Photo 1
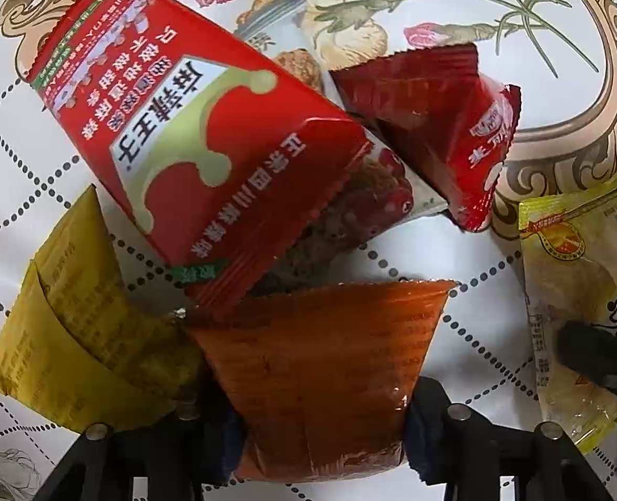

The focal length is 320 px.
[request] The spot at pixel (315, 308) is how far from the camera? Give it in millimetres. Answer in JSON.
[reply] {"result_mm": 78}
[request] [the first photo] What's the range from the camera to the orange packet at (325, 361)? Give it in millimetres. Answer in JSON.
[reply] {"result_mm": 79}
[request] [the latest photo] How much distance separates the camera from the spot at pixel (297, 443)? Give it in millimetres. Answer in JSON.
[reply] {"result_mm": 82}
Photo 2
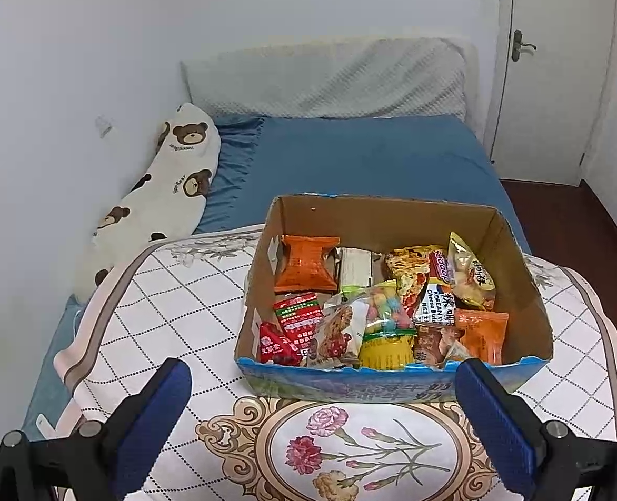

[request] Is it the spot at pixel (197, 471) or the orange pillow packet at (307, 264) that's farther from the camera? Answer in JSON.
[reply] {"result": "orange pillow packet at (307, 264)"}
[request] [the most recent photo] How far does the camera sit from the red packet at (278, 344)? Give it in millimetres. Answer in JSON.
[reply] {"result_mm": 357}
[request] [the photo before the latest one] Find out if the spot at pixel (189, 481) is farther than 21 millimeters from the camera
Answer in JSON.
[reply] {"result": true}
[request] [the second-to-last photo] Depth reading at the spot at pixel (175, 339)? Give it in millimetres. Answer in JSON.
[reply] {"result_mm": 93}
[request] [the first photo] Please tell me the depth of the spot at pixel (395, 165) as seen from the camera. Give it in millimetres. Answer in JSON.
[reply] {"result_mm": 84}
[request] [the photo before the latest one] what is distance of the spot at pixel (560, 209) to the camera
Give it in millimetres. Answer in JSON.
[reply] {"result_mm": 101}
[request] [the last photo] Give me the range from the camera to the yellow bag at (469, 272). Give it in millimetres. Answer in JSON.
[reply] {"result_mm": 404}
